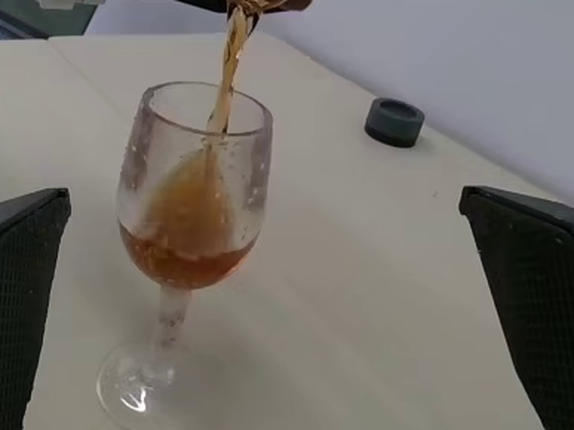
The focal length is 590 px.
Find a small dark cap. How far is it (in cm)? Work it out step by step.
Position in the image: (395, 117)
Edges: (367, 114), (419, 131)
Size in pixels = √((419 - 367)² + (131 - 114)²) = 55 px
Actual size ≈ 6.2 cm
Depth = focal length × actual size / size in pixels = 590 × 6.2 / 55 = 66.5 cm
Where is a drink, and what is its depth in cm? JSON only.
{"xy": [229, 71], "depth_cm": 27.9}
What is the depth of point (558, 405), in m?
0.07
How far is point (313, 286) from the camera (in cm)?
43.1
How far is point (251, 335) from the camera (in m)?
0.38
